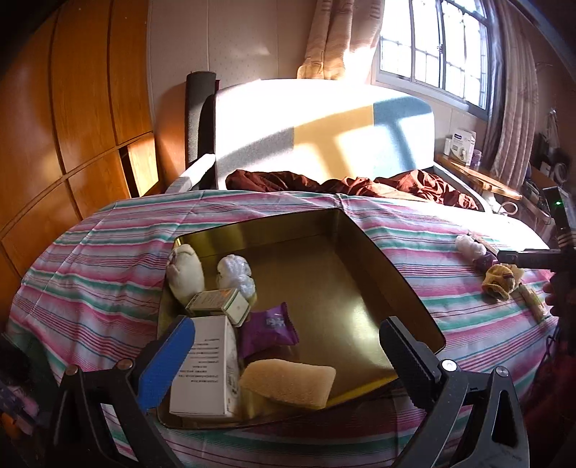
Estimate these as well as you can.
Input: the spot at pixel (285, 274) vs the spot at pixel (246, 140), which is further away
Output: The spot at pixel (246, 140).
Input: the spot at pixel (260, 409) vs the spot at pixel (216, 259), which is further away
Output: The spot at pixel (216, 259).
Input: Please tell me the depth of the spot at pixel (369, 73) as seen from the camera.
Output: 91.9 centimetres.
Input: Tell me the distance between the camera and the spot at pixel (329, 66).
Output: 82.2 centimetres.
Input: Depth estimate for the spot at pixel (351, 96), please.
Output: 81.8 centimetres.
